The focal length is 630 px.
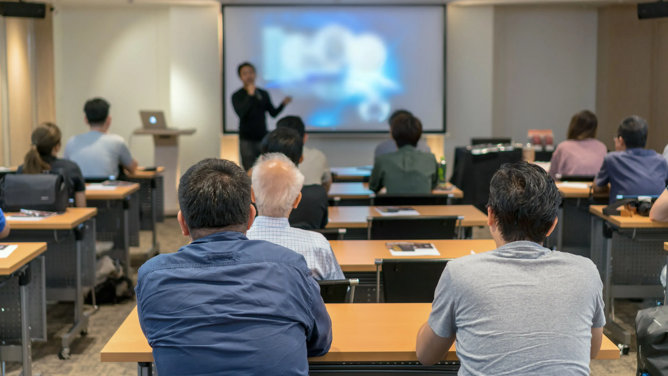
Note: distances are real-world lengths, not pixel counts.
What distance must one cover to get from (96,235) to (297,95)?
12.5ft

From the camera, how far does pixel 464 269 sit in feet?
4.85

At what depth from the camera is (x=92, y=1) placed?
7.89 meters

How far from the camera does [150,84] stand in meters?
8.48

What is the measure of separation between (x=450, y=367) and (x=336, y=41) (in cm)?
668

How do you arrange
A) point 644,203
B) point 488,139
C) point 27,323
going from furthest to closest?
point 488,139, point 644,203, point 27,323

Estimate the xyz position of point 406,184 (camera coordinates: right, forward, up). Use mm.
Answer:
(508, 4430, 21)

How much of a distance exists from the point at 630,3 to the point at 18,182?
25.7ft

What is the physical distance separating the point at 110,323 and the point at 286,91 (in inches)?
183

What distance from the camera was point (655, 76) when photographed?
8.32 m

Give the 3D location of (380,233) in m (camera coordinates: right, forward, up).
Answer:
(0.26, 3.51, -0.25)

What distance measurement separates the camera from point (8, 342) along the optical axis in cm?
312

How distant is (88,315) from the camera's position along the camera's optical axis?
13.4 feet

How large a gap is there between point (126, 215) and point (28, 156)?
3.42 ft

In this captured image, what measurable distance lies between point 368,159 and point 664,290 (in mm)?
5266

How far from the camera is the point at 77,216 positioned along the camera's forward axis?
12.4 feet

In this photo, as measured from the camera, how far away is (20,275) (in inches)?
114

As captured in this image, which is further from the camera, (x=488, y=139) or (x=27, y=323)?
(x=488, y=139)

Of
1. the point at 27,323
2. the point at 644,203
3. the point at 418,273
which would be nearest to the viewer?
the point at 418,273

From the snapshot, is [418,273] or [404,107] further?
[404,107]

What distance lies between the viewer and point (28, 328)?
10.00ft

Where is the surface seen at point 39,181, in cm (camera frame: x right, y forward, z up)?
(-176, 378, 4)
